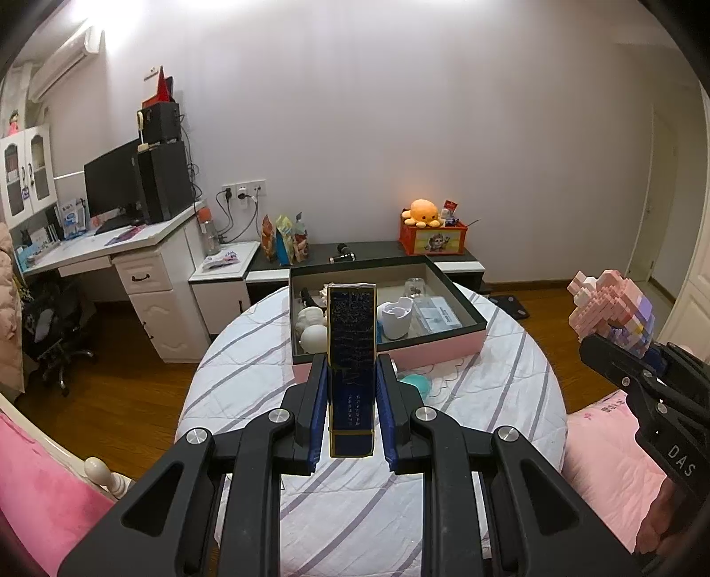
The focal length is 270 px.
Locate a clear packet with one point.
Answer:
[437,313]

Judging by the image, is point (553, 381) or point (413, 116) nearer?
point (553, 381)

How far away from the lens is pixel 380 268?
53.9cm

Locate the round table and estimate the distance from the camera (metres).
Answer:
(497, 400), 0.305 metres

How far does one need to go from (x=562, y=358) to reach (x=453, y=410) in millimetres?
1433

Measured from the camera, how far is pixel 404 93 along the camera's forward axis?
1.10 metres

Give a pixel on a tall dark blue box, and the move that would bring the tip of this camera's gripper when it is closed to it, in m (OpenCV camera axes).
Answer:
(352,355), offset (0.002, -0.008, -0.018)

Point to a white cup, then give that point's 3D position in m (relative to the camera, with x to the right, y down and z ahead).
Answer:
(396,318), at (0.071, 0.038, 0.398)

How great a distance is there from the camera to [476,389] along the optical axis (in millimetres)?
326

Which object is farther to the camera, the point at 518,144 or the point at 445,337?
the point at 518,144

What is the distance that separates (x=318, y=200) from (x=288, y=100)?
1.865 feet

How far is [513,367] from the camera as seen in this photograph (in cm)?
34.8

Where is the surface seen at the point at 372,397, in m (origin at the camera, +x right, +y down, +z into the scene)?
(0.010, 0.044, 0.109)

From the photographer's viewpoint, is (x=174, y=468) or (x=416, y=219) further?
(x=416, y=219)

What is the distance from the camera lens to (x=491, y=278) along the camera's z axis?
1723 mm

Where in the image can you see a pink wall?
(444, 351)

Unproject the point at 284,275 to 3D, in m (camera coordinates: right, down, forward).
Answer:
(-0.290, -0.077, 1.222)

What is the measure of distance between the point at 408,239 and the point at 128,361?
179.0cm

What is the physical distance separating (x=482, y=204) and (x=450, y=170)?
302 millimetres

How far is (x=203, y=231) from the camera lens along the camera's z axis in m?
1.27

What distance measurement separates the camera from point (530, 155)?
1.26 m

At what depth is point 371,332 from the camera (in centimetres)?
11.4
